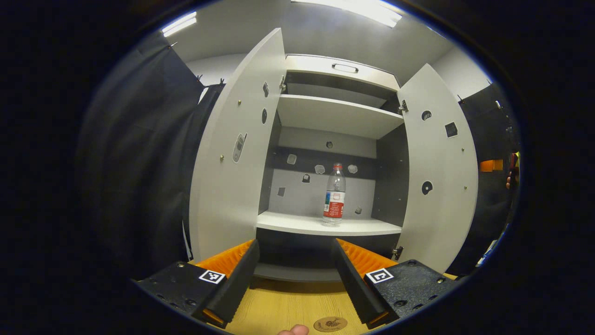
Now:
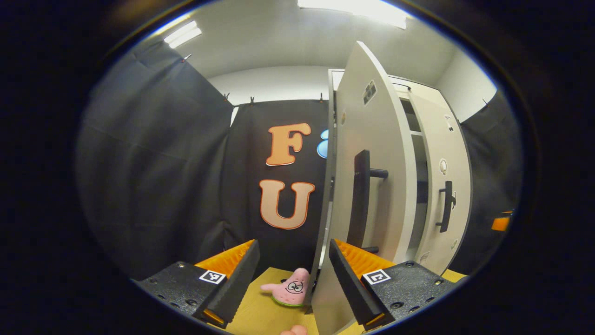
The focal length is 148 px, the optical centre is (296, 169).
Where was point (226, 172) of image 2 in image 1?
[188, 146]
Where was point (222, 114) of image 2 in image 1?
[192, 93]
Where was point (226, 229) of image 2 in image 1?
[185, 199]
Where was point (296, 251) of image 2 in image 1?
hidden
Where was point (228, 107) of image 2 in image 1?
[199, 87]
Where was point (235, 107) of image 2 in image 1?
[205, 87]
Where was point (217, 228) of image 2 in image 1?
[176, 199]
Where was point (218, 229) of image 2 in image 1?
[177, 200]
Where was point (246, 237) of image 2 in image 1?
hidden
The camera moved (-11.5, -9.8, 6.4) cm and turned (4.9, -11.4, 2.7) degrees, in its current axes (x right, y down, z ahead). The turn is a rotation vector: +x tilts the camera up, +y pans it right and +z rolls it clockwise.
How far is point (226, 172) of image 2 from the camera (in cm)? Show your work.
Same point in image 1: (188, 146)
Lens distortion: too large to triangulate
Estimated depth ~ 90.4 cm
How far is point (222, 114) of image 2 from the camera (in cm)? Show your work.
Same point in image 1: (192, 93)
Lens distortion: too large to triangulate
Estimated depth ~ 91.7 cm
